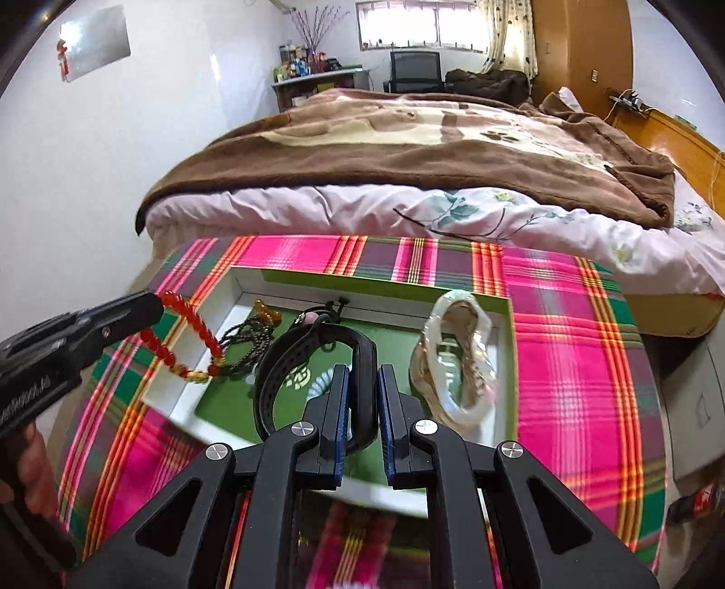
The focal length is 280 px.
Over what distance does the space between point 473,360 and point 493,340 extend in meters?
0.049

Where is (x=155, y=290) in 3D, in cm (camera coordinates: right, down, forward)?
(-26.5, -1.8, 28.9)

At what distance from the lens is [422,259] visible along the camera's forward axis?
26.6 centimetres

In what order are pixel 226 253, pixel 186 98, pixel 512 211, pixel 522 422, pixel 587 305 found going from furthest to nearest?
pixel 186 98, pixel 512 211, pixel 226 253, pixel 587 305, pixel 522 422

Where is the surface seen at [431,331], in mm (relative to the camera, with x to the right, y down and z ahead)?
(42, 16, 161)

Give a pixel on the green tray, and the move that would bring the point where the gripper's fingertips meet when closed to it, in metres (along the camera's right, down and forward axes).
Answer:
(510, 345), offset (0.095, -0.010, 0.031)

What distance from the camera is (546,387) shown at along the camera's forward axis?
0.164 metres

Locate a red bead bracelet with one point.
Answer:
(195,338)

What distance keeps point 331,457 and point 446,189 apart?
19.84 inches

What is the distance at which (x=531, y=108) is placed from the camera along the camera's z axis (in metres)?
1.170

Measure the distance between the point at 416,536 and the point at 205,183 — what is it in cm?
70.4

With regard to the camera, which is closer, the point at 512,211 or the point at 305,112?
the point at 512,211

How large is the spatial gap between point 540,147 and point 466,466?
100.0 centimetres

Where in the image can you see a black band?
(313, 358)

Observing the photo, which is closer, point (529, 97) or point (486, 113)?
point (486, 113)

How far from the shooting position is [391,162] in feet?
1.799

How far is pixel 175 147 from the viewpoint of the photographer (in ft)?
3.613

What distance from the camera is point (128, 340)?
0.237 meters

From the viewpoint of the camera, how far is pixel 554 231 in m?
0.372

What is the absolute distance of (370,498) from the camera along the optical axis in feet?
0.441
